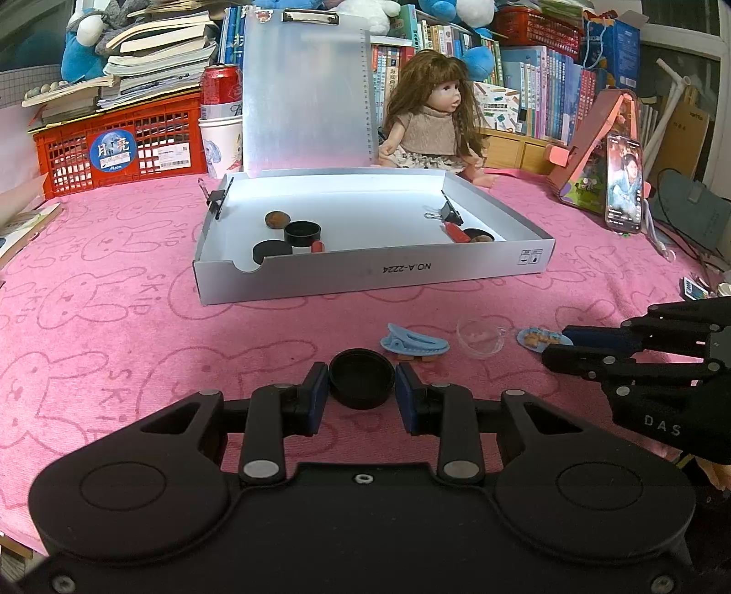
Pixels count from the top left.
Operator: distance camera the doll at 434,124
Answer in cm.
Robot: 52.0 centimeters.
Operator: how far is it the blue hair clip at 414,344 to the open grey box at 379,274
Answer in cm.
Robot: 7.0 centimeters.
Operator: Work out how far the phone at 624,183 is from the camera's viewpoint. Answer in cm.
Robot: 42.7 centimeters.
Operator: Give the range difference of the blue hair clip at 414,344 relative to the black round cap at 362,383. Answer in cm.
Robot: 2.8 centimeters.
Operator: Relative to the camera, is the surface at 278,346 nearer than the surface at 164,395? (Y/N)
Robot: N.
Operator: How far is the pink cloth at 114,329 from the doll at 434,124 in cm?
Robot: 53.7 centimeters.
